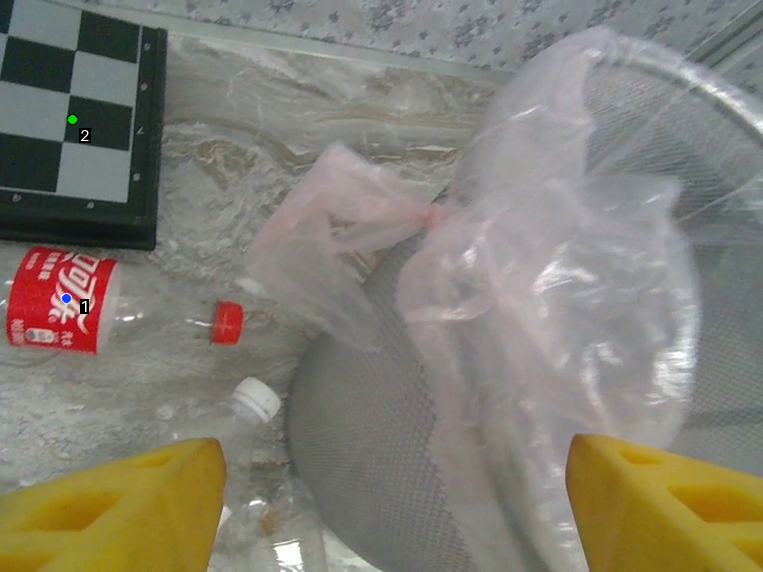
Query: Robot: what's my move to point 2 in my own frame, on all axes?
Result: left by 8.8 inches, up by 1.5 inches, forward by 10.6 inches
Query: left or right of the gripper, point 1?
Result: left
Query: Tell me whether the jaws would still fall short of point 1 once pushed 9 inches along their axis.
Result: no
